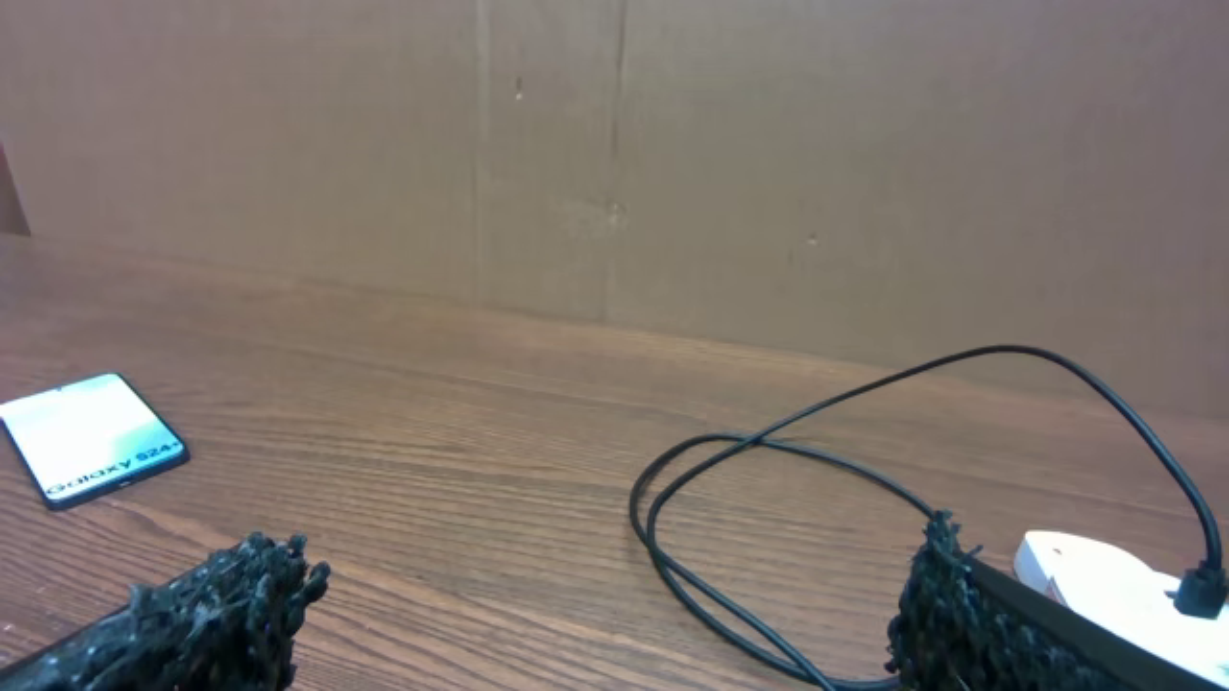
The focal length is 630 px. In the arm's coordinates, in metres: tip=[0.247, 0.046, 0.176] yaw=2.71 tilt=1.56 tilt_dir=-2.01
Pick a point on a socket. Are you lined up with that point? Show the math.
Socket: at (1126, 572)
Going straight down, the gripper lands: below the picture
Gap right in the picture: about 0.284 m
Gap up in the picture: about 0.174 m
Picture right, in the arm's axes = (cos(yaw), sin(yaw)) = (cos(2.71), sin(2.71)) = (-0.908, 0.418)
Picture up, in the arm's axes = (-sin(yaw), cos(yaw)) = (-0.418, -0.908)
Move = gap right * picture right + gap up * picture up = 0.284 * (-0.908, 0.418) + 0.174 * (-0.418, -0.908) = (-0.331, -0.039) m
New position = tip + move = (0.247, 0.046) + (-0.331, -0.039) = (-0.084, 0.007) m
Length of the move = sqrt((-0.331)^2 + (-0.039)^2) = 0.333 m
Lined up (within 0.02 m)? 0.333 >= 0.02, so no
